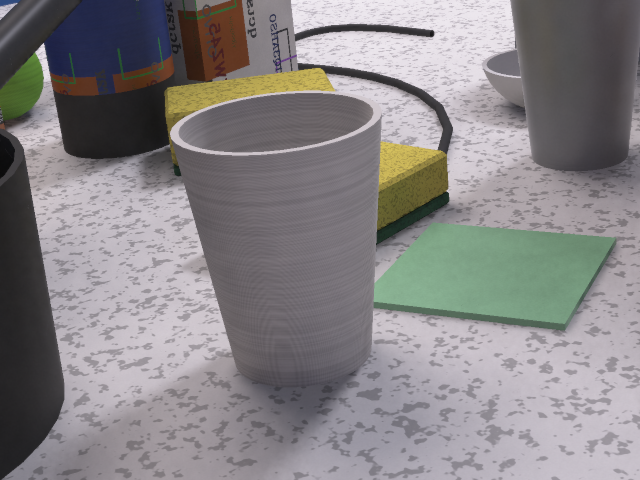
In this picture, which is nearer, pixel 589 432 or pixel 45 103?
pixel 589 432

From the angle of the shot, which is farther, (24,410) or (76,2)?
(76,2)

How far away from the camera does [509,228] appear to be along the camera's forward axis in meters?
0.556

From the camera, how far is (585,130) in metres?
0.607

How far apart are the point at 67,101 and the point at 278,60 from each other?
0.158m

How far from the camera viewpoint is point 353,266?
423mm

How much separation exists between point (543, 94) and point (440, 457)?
0.909 feet

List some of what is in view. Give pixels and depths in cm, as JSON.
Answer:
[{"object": "cup", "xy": [288, 227], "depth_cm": 40.4}]

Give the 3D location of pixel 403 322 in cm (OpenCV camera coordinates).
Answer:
(3.4, 3.3, 47.7)

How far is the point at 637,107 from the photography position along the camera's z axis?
71.0 centimetres

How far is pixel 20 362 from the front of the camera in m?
0.402

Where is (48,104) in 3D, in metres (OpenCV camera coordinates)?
(-0.196, -0.098, 0.855)

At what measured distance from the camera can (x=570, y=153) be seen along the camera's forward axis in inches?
24.20

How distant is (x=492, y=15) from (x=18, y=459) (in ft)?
2.229

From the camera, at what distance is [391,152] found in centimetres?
59.1

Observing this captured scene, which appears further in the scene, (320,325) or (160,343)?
(160,343)

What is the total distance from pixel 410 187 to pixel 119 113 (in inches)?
8.83

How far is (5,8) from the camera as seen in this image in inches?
48.86
